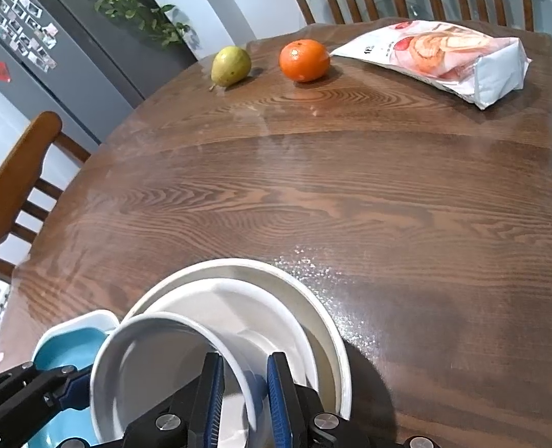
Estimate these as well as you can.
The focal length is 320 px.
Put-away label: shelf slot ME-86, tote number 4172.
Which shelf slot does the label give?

ME-86

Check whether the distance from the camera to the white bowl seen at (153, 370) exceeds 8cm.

Yes

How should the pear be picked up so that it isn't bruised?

Gently, with a light grip.

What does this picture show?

It shows a gripper handling pale dishware at a wooden table, with fruit and a packet further back.

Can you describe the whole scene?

A dark-jawed gripper is holding a white, round-rimmed piece of dishware over a larger pale dish on a brown wooden table, with a blue container next to it and small white grains scattered nearby. At the far side of the table are a yellow-green pear, an orange fruit and a white packet with a reddish-orange picture on it. Wooden chairs, a grey surface with small pictures on it and some green leaves are in the background.

